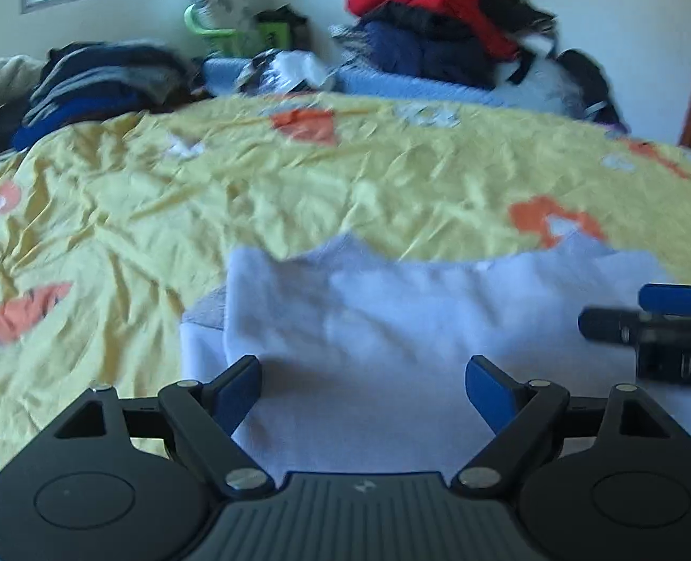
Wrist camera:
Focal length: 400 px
Measured from the camera, pixel (x=537, y=35) is 4.2 ft away.
Along the optical axis, pixel (x=642, y=116) is offset behind pixel (x=50, y=366) by 4.2 ft.
Pixel (x=570, y=296) sits 0.7 ft from the camera.
Pixel (x=679, y=72) sits deeper in the scene than pixel (x=365, y=135), by 2.6 ft.
The photo places pixel (x=614, y=61) at a depth of 4.6 ft.
